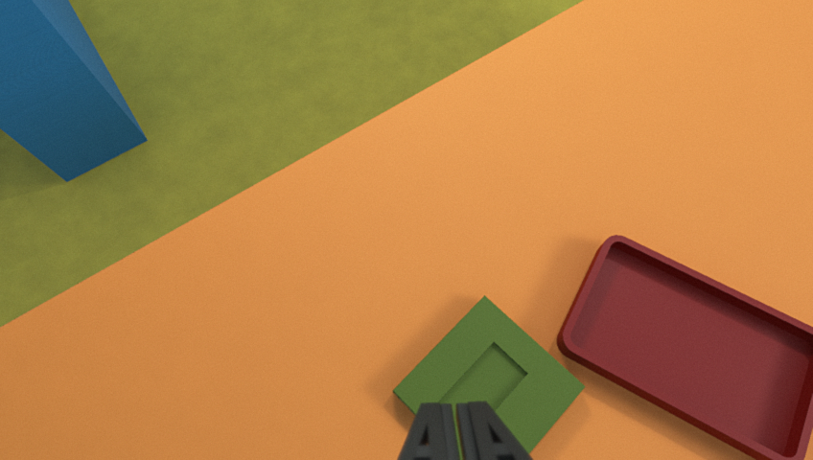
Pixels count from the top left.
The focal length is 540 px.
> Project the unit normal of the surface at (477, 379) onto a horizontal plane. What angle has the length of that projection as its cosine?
90°.
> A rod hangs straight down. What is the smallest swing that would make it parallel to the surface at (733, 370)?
90°.
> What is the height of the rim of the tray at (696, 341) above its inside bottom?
1.4 centimeters.
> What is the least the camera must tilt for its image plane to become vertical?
67°.
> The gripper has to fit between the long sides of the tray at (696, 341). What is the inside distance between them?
9.3 centimeters.
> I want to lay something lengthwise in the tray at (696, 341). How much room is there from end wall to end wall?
16.2 centimeters.
